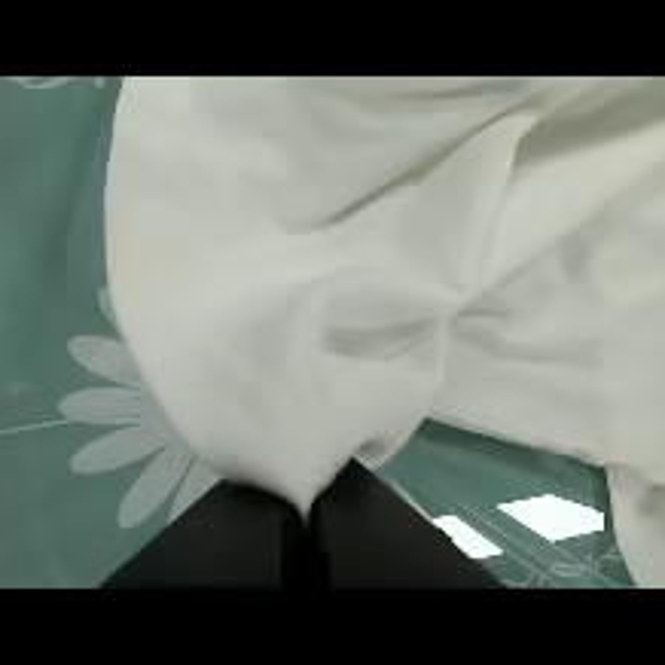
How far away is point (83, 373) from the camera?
253mm

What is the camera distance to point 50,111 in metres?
0.237

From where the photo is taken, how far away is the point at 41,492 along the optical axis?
254 millimetres

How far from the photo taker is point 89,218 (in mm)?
246

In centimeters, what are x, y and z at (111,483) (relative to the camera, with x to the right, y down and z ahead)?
(-8.0, 5.5, 26.3)

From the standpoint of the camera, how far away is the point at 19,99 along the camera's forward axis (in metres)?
0.232

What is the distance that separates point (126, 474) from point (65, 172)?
0.356 ft

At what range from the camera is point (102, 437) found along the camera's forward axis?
0.851 ft

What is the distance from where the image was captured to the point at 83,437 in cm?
25.7

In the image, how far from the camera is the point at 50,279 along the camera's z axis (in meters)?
0.244

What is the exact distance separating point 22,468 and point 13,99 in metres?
0.123

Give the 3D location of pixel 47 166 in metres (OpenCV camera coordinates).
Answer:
(-0.093, -0.055, 0.239)

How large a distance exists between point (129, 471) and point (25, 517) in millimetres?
38

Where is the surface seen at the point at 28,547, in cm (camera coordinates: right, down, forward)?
(-10.7, 7.6, 25.4)

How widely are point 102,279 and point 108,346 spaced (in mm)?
24

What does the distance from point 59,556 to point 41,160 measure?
13.9 centimetres

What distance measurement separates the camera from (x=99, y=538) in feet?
0.865

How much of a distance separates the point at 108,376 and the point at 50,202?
62 mm
